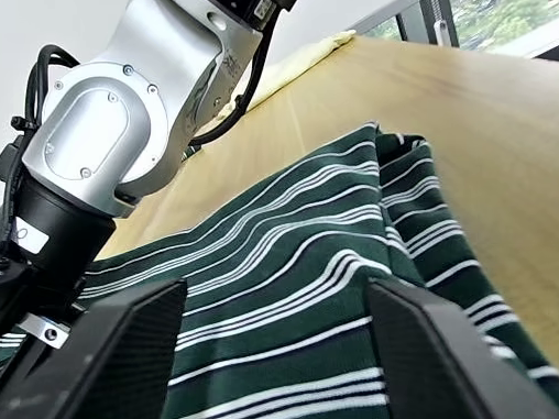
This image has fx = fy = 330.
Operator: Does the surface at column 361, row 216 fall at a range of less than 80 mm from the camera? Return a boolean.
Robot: false
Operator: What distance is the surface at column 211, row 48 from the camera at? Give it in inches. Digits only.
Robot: 6.6
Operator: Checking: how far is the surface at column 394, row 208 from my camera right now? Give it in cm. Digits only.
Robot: 15.8
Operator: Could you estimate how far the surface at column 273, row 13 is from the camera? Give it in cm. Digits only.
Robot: 18.3
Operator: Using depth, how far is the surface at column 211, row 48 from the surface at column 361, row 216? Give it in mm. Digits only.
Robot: 106
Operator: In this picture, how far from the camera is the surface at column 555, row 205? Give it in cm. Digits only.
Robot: 12.9
